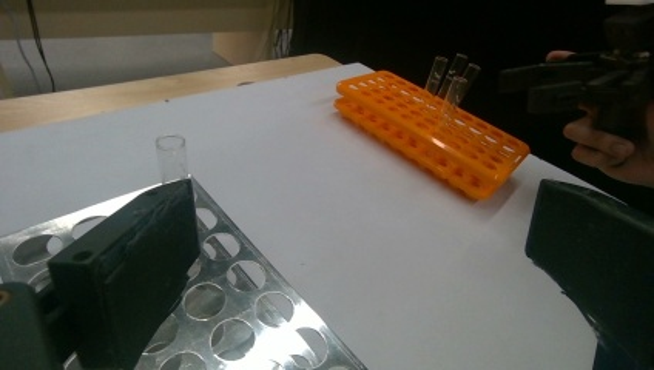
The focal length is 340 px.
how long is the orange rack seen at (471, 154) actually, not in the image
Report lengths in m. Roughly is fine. 0.24 m or so.
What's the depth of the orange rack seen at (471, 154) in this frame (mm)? Somewhere near 384 mm.
